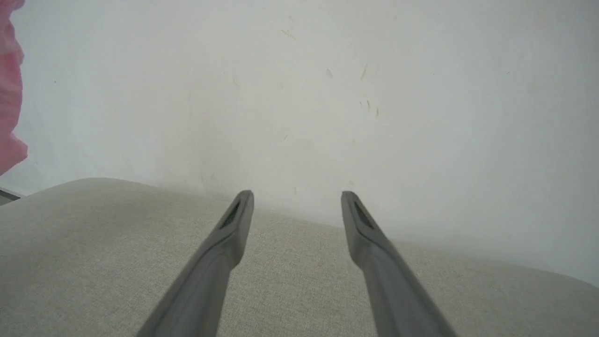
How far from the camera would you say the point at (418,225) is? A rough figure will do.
48cm
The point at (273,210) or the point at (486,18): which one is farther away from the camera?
the point at (273,210)
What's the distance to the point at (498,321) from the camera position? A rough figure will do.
25cm
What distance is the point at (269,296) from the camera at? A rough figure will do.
25cm
